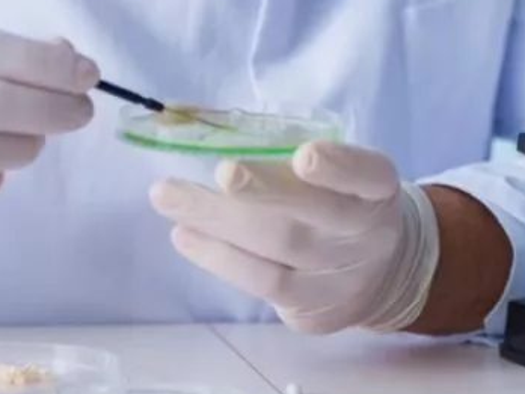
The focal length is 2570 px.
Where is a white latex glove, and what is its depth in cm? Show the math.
Pixel: (311, 237)
Opposite edges: (151, 198), (435, 264)
Span in pixels = sqrt((435 - 151)^2 + (264 - 198)^2) = 292 px
True span: about 14.6 cm
Depth = focal length * true span / span in pixels = 2570 * 14.6 / 292 = 128.5 cm
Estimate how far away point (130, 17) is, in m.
1.521
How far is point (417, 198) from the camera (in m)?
1.373
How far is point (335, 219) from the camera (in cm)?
128.5
